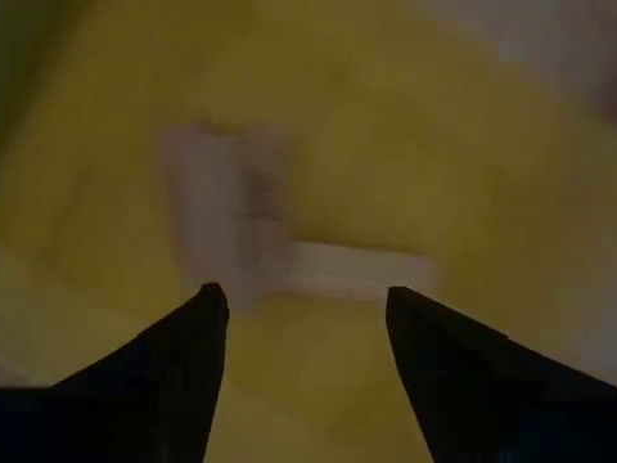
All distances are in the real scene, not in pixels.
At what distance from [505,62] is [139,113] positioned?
184 millimetres

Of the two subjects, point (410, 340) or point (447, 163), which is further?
point (447, 163)

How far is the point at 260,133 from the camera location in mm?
181

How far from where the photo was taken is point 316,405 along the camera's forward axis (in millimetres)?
221

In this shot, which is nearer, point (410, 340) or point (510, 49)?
point (410, 340)

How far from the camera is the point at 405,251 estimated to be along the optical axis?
21.8 centimetres

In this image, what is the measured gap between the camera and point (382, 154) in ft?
0.698

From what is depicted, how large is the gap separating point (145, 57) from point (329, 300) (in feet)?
0.494

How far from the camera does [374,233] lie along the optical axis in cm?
21.6

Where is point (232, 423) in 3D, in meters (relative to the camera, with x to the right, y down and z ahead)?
(-0.041, 0.102, 0.217)

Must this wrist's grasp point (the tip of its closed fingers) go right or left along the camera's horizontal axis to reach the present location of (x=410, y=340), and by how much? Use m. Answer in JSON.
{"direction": "right", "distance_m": 0.021}

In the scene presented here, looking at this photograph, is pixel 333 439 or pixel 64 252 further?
pixel 333 439

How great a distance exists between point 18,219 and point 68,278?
38 millimetres

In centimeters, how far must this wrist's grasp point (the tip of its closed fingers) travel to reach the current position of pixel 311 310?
10.8

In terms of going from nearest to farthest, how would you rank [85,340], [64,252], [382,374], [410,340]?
[410,340] < [85,340] < [64,252] < [382,374]

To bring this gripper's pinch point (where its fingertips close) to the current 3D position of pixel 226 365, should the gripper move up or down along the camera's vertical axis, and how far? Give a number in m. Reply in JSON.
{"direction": "down", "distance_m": 0.050}

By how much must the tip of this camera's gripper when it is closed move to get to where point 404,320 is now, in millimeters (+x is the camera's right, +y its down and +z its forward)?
(21, 1, -13)

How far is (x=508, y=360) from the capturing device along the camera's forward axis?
0.227 feet

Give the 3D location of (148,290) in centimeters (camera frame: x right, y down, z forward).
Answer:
(-8.1, 3.0, 20.5)

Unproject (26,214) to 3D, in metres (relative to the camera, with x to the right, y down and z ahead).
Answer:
(-0.140, -0.009, 0.194)

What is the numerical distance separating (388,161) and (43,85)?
6.80 inches

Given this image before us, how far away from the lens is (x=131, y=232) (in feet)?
0.660

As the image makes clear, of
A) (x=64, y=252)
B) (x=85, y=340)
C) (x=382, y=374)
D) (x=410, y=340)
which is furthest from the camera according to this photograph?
(x=382, y=374)

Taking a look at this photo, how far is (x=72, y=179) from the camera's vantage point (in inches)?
7.71

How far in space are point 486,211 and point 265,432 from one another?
6.47 inches

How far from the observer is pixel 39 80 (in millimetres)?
187

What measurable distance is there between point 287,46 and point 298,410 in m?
0.186
